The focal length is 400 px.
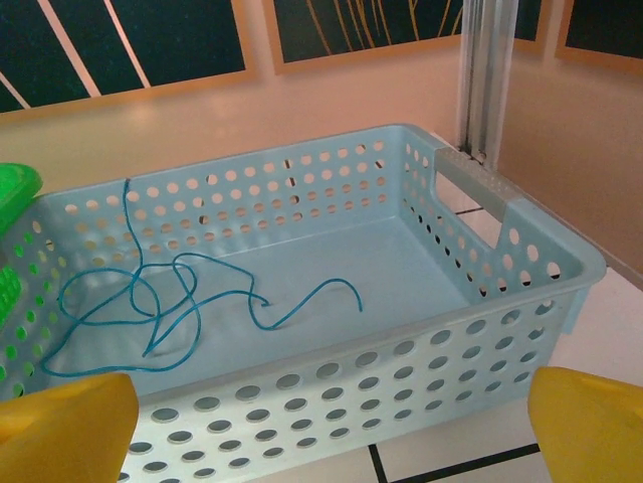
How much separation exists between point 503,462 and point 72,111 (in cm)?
49.6

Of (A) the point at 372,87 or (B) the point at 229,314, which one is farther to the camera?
(A) the point at 372,87

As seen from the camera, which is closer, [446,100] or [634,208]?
[634,208]

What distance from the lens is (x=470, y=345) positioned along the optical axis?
0.157 m

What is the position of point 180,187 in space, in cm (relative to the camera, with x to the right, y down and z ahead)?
(-10.6, -4.4, 29.8)

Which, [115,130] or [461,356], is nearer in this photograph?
[461,356]

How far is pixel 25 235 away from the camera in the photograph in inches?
10.16

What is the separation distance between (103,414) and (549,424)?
0.095m

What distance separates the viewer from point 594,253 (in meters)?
0.156

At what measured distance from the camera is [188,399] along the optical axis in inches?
5.19

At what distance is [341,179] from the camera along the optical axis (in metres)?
0.325

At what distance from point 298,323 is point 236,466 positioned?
10.1cm

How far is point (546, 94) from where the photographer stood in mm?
393

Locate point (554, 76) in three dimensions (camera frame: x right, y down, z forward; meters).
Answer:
(0.225, -0.163, 0.379)

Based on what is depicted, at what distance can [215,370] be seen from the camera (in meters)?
0.236

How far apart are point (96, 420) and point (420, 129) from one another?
0.278 meters

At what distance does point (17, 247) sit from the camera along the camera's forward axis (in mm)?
248
